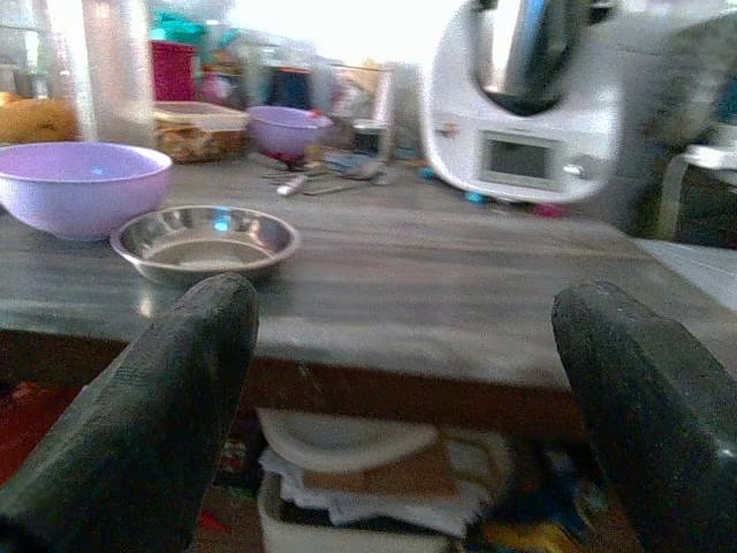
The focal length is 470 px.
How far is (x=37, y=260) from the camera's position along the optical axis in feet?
1.143

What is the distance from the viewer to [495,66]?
2.230 feet

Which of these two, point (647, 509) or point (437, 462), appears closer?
point (647, 509)

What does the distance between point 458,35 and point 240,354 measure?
0.729m

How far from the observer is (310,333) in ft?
1.014

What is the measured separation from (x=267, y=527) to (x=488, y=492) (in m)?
0.356

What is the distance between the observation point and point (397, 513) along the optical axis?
706 mm

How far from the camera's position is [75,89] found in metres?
0.510

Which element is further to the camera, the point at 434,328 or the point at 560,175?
the point at 560,175

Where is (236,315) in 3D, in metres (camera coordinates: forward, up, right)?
(0.086, -0.008, -0.024)

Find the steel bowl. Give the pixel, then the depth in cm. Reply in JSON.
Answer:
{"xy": [209, 239], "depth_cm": 38.6}

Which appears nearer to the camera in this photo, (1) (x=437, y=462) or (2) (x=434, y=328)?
(2) (x=434, y=328)

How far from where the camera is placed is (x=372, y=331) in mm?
320

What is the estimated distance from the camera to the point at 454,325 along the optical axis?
1.110 feet

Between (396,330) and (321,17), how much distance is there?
71.9 cm

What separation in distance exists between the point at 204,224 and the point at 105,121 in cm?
24.3

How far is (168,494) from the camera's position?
63mm

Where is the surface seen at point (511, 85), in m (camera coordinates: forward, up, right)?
(0.674, 0.270, 0.209)
